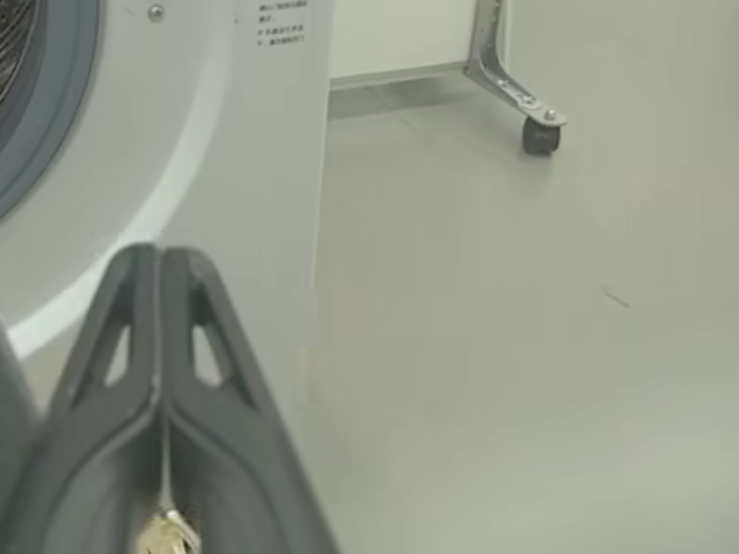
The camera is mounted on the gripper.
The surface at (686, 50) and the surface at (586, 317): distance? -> Roughly 79.1 cm in a straight line.
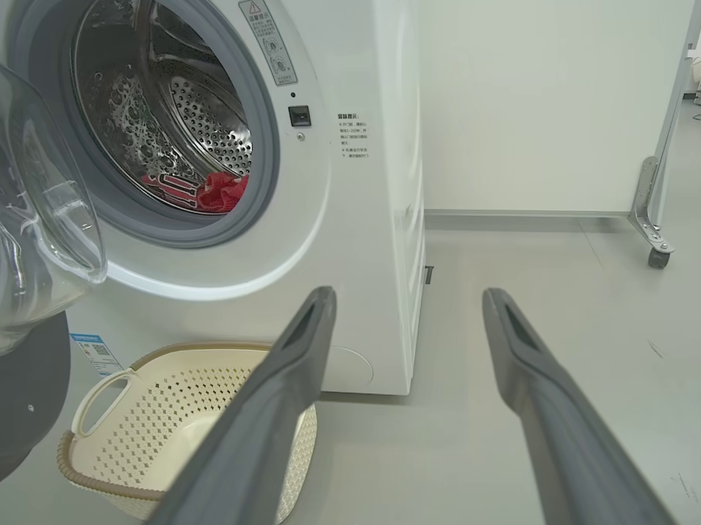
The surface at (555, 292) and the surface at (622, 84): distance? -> Roughly 49.3 cm in a straight line.
